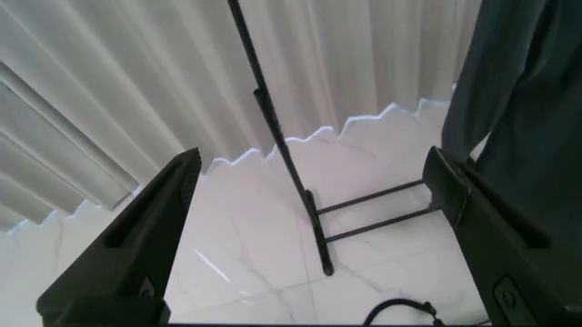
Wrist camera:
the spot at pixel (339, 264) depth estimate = 115 cm
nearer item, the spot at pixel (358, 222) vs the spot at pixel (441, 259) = the spot at pixel (441, 259)
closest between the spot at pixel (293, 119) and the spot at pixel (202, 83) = the spot at pixel (202, 83)
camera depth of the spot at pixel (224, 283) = 122 cm
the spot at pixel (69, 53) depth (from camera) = 109 cm
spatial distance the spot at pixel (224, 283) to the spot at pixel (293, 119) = 86 cm
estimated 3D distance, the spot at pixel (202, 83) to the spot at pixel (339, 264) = 97 cm
